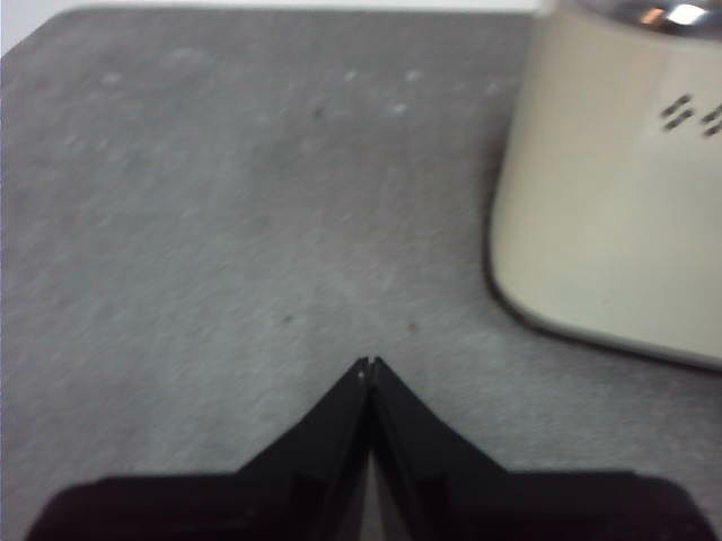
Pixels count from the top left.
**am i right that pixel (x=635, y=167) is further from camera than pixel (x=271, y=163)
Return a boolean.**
false

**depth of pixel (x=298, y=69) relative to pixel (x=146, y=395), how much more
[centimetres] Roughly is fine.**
26 cm

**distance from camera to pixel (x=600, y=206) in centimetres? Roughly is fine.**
21 cm

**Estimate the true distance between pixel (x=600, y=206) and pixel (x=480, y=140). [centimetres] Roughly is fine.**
23 cm

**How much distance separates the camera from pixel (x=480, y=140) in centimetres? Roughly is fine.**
43 cm

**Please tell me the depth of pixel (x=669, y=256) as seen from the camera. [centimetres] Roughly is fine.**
22 cm

